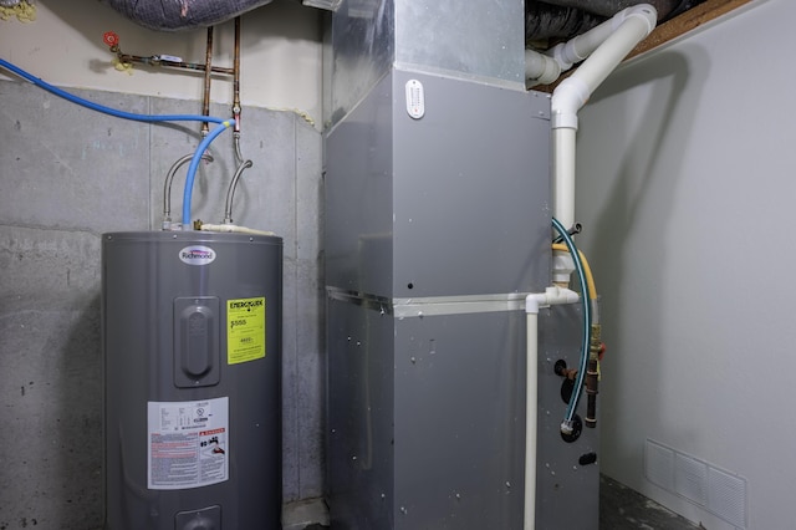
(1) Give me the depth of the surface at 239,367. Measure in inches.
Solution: Its depth is about 55.6 in.
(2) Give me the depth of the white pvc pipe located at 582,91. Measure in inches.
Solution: Its depth is about 62.3 in.
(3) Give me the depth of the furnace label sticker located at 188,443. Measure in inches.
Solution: Its depth is about 52.9 in.
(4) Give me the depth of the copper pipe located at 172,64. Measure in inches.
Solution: Its depth is about 69.9 in.
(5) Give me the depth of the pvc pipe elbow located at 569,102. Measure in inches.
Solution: Its depth is about 61.2 in.
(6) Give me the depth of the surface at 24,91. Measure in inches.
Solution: Its depth is about 65.1 in.
